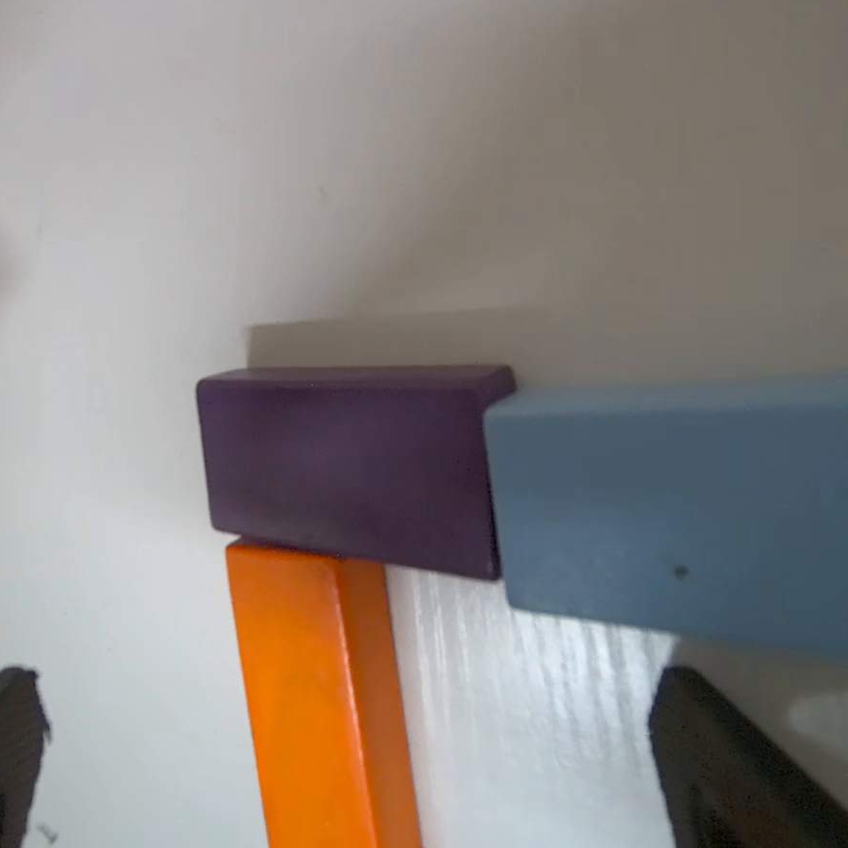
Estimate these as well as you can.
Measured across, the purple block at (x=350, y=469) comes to thirty-one millimetres.
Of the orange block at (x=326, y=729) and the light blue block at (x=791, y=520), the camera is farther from the orange block.
